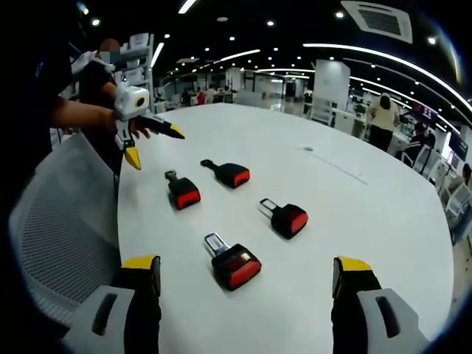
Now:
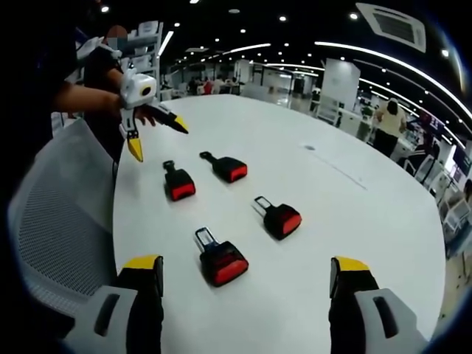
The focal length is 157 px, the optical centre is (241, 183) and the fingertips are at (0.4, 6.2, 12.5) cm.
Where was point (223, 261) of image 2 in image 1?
[235, 264]
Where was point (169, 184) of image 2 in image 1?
[173, 192]
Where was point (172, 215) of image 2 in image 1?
[179, 223]
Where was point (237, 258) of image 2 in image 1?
[250, 260]
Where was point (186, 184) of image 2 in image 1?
[190, 191]
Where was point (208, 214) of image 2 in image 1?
[215, 220]
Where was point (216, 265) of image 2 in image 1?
[228, 268]
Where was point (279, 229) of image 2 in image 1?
[287, 229]
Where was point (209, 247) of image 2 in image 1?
[220, 251]
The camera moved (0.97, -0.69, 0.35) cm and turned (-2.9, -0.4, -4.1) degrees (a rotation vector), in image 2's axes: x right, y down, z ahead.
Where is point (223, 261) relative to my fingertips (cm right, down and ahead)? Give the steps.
Same point in image 1: (235, 264)
Lens distortion: small
With the camera's turn undone = (235, 264) rotated by (2.9, 0.4, 4.1) degrees = (231, 254)
Parallax in x = 231 - 223 = 8 px, too small to triangulate
Estimated depth ~ 16.8 cm
Right of the camera ~ -2.1 cm
Down from the camera ~ 9.3 cm
Offset = (right, down, depth) - fingertips = (-2.1, 9.3, 16.8) - (0.4, 6.2, 12.5) = (-2.5, 3.1, 4.3) cm
Between the fingers? no
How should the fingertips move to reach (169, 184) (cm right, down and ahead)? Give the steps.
Same point in image 1: (173, 192)
Lens distortion: small
With the camera's turn undone = (173, 192) rotated by (2.9, 0.4, 4.1) degrees = (174, 179)
Parallax in x = 174 - 169 = 5 px, too small to triangulate
Estimated depth ~ 27.2 cm
Right of the camera ~ -13.4 cm
Down from the camera ~ 0.2 cm
Offset = (right, down, depth) - fingertips = (-13.4, 0.2, 27.2) - (0.4, 6.2, 12.5) = (-13.8, -6.0, 14.7) cm
Between the fingers? no
